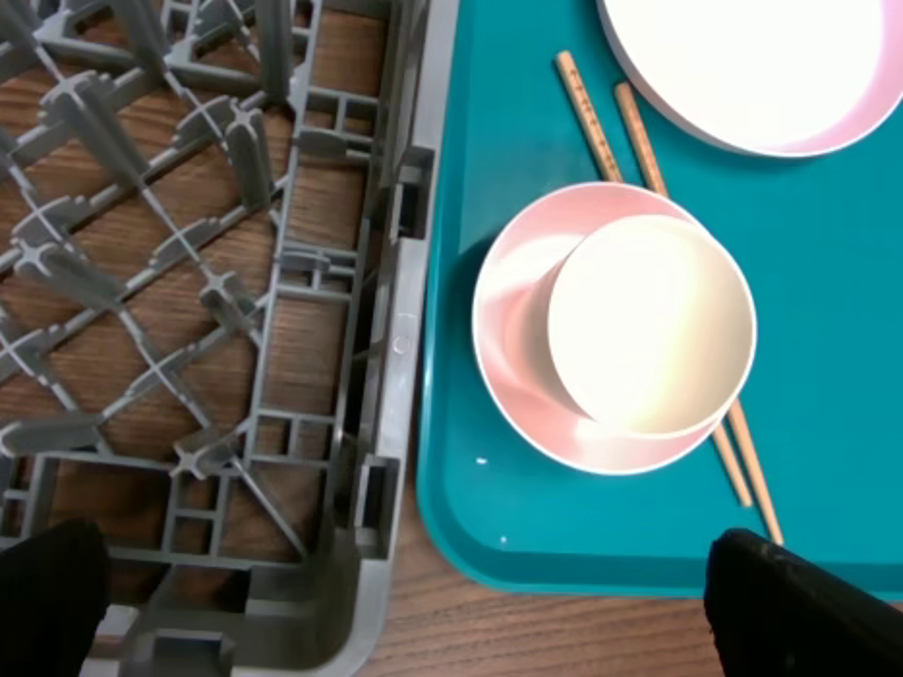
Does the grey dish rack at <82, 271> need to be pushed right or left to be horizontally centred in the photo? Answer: Right
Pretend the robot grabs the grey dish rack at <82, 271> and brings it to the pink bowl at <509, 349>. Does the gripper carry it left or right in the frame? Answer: Right
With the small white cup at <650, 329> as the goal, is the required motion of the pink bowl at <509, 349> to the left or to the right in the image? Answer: Right
